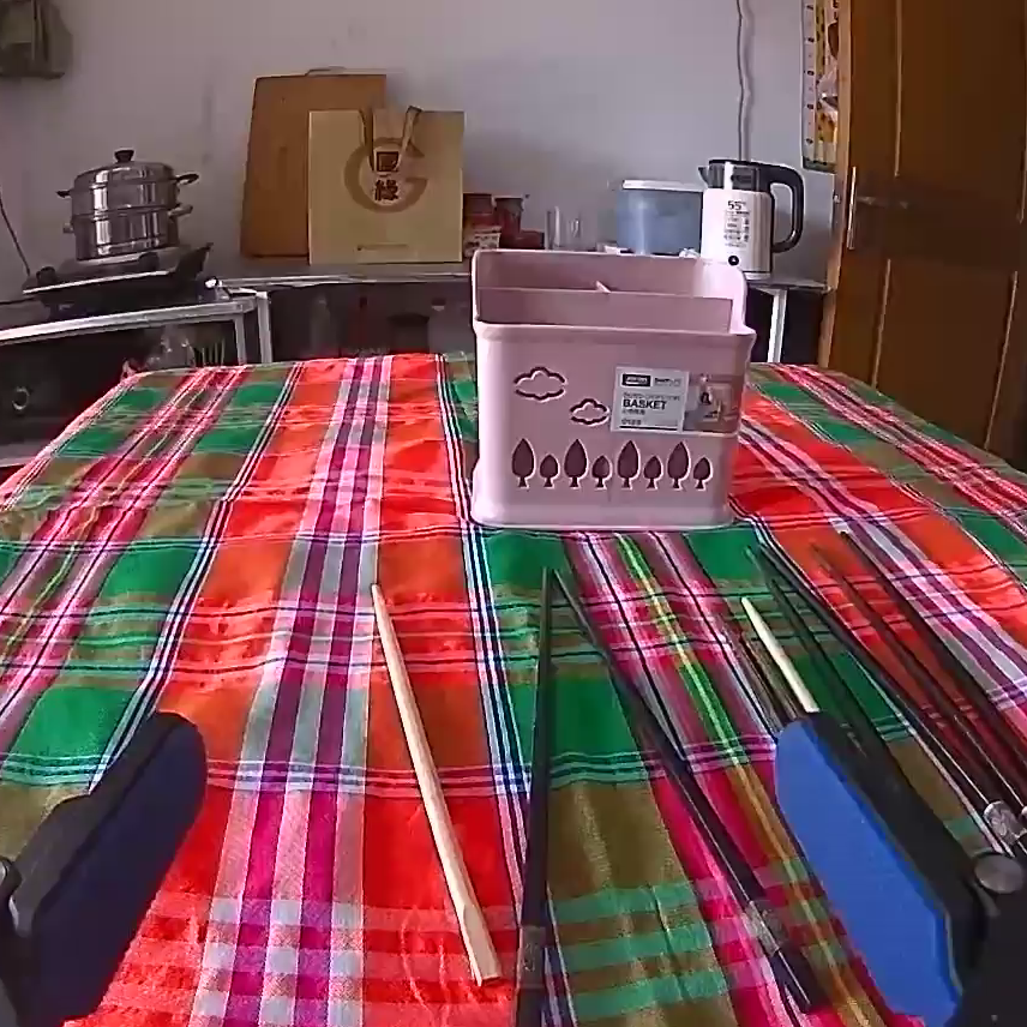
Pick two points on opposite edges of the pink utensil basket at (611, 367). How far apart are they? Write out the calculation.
Actual size ≈ 13.8 cm
Opposite edges: (478, 388), (742, 395)
Size in pixels = √((742 - 478)² + (395 - 388)²) = 264 px
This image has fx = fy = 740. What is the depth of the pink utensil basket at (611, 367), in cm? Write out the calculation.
Depth = focal length × actual size / size in pixels = 740 × 13.8 / 264 = 38.7 cm
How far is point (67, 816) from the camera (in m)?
0.073
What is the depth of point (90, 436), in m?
0.511
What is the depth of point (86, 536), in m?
0.366
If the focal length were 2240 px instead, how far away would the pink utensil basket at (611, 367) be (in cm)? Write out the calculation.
Depth = focal length × actual size / size in pixels = 2240 × 13.8 / 264 = 117.1 cm
